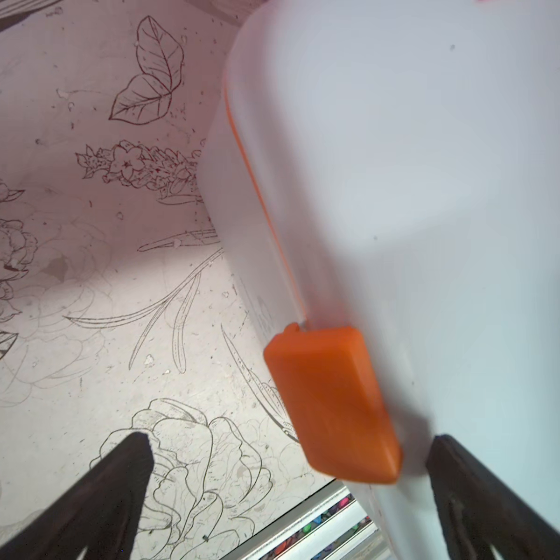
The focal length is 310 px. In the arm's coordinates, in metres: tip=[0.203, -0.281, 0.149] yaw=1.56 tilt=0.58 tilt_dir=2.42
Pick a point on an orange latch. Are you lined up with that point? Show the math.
Orange latch: at (331, 402)
Going straight down, the gripper lands at: (214, 344)
Offset right in the picture ~ 0.009 m
Offset up in the picture ~ 0.017 m (measured in the arm's xy plane; from this camera angle, the point appears below the landing spot)
Picture right, in the arm's axes = (cos(yaw), sin(yaw)) = (cos(1.56), sin(1.56)) = (0.011, 1.000)
Picture up, in the arm's axes = (-sin(yaw), cos(yaw)) = (-1.000, 0.011)
Move = offset right * picture right + offset up * picture up = 0.009 * (0.011, 1.000) + 0.017 * (-1.000, 0.011) = (-0.017, 0.009) m
New position = tip + move = (0.203, -0.281) + (-0.017, 0.009) = (0.186, -0.272) m
Length of the move = sqrt((-0.017)**2 + 0.009**2) = 0.019 m
Lined up (within 0.02 m)? 0.019 < 0.02, so yes
